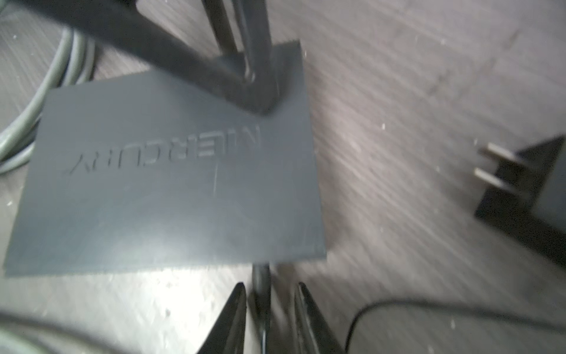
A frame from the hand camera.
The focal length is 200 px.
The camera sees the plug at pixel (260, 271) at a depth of 10 cm.
